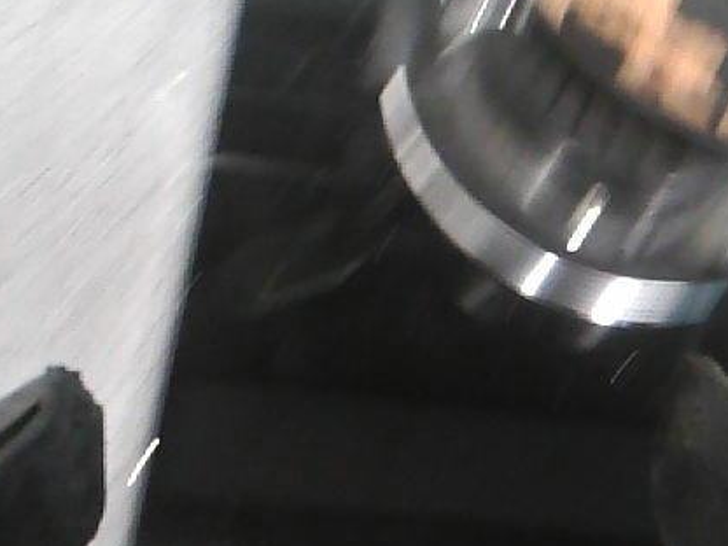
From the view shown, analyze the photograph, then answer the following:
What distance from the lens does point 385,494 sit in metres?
0.260

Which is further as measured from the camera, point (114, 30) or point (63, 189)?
point (114, 30)

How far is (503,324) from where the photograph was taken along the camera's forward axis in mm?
290

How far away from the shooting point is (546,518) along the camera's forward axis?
0.265 m

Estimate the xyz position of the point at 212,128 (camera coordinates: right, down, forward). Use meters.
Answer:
(-0.054, -0.051, 0.307)

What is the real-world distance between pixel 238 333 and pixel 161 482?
0.050 meters

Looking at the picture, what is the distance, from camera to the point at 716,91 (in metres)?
0.254

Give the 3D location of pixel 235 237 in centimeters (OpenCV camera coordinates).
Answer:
(-4.3, -1.2, 28.9)

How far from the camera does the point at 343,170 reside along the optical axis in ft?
1.006

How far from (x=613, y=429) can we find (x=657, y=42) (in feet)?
0.409

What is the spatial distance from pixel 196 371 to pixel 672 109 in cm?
16.3

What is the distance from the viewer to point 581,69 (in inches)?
9.12

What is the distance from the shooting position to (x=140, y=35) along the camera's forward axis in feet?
1.055

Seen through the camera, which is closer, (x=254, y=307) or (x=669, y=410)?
(x=669, y=410)

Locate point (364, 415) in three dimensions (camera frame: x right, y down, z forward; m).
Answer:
(0.000, 0.045, 0.270)

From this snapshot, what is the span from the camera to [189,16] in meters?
0.329

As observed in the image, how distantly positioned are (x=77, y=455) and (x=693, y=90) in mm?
216

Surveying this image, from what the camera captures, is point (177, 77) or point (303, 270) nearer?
point (303, 270)

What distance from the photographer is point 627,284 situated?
290 mm

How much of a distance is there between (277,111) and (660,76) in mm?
135

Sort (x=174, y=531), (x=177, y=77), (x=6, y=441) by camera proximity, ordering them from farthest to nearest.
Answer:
(x=177, y=77), (x=174, y=531), (x=6, y=441)

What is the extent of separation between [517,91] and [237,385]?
0.132 metres

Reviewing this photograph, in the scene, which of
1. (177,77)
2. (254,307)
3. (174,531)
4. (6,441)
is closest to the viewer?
(6,441)
